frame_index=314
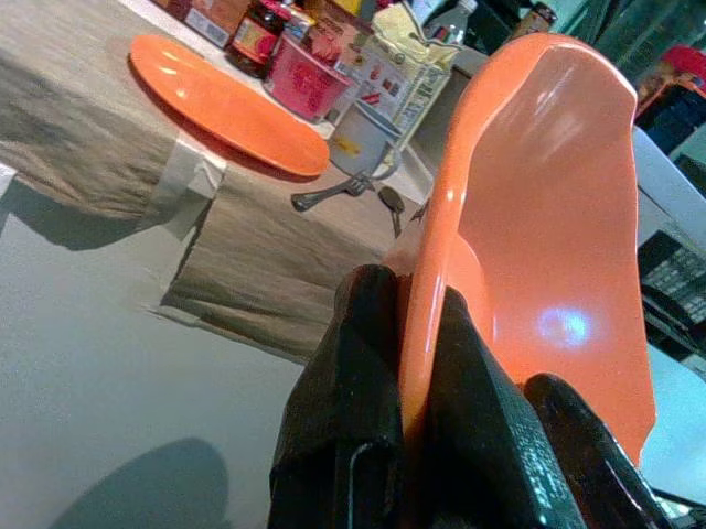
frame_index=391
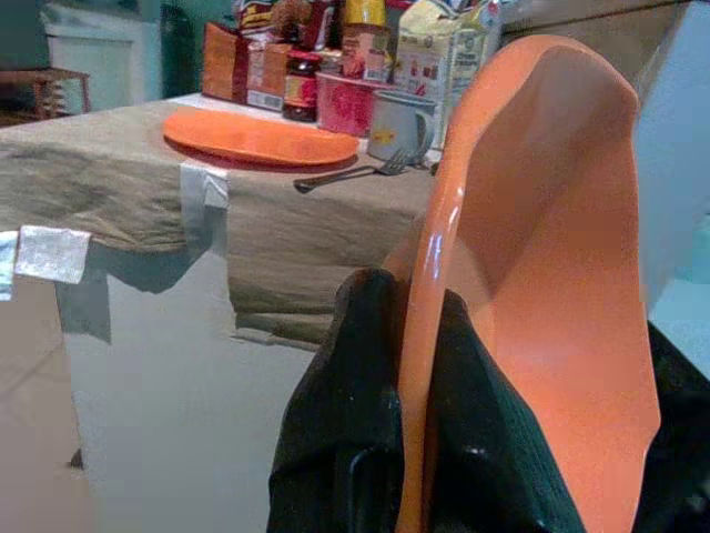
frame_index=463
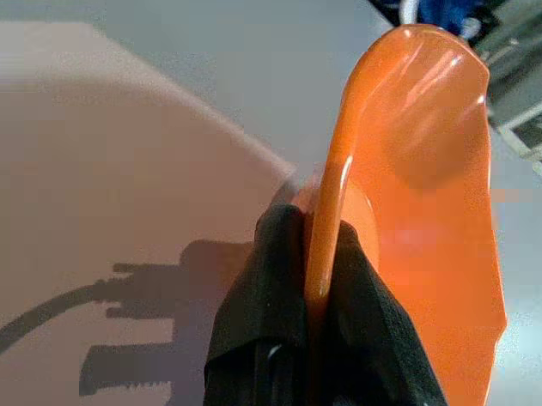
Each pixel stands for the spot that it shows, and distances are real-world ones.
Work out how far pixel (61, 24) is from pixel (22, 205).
97 mm
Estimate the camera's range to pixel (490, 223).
192 mm
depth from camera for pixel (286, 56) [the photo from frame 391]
751 mm
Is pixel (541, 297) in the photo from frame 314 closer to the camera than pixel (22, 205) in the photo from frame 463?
nope
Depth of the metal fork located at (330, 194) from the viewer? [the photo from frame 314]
479 mm
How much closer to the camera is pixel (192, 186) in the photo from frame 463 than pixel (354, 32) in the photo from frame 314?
461 mm
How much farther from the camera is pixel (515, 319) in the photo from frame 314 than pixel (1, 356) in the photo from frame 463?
114 mm
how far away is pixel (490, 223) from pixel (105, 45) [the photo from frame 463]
226 mm
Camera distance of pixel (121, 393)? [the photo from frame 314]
541 mm
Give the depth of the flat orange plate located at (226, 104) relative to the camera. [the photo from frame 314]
479 mm
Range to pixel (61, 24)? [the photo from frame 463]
164 mm
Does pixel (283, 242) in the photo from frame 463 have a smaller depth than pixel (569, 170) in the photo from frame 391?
yep
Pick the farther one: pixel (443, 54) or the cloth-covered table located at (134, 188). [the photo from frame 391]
pixel (443, 54)
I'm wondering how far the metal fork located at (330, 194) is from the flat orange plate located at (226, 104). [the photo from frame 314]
148 mm
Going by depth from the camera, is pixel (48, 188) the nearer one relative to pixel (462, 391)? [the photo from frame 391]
nope
